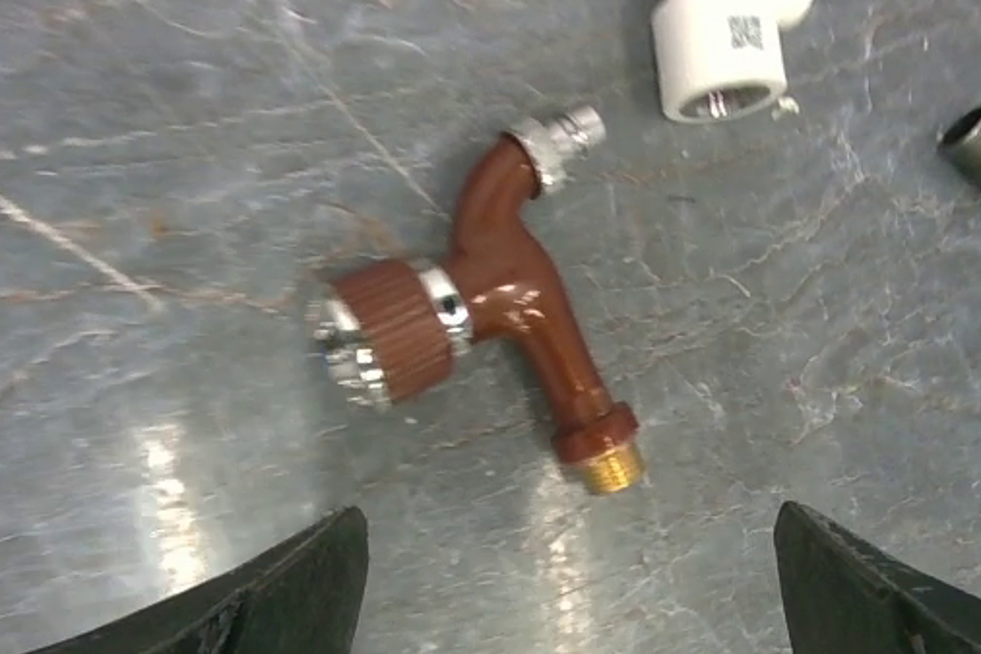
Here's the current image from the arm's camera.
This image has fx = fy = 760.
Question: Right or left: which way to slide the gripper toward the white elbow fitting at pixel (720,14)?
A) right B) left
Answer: A) right

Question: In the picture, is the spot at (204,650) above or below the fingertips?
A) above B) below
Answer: B) below

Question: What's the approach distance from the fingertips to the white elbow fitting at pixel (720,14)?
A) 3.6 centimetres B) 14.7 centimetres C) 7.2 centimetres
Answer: B) 14.7 centimetres

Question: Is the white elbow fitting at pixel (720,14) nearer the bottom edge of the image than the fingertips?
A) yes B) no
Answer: B) no

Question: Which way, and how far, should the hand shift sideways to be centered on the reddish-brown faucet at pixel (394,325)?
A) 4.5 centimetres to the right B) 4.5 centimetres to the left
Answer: B) 4.5 centimetres to the left

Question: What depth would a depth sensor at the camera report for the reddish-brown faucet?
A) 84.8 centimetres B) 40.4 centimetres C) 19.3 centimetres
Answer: C) 19.3 centimetres

